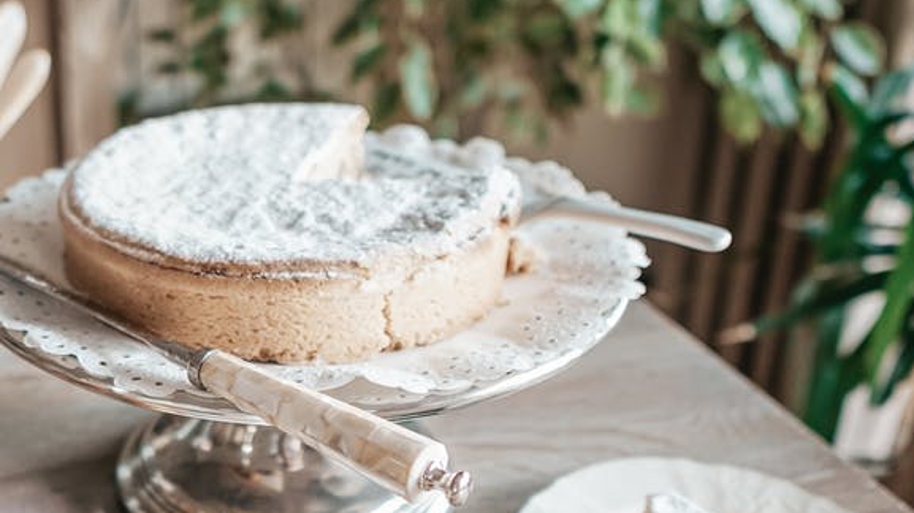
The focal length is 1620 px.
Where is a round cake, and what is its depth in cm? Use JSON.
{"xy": [285, 233], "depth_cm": 79.5}
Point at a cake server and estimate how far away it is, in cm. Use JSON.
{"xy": [276, 401], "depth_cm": 67.9}
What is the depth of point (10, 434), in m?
0.909
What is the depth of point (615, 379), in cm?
96.3
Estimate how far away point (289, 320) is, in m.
0.762
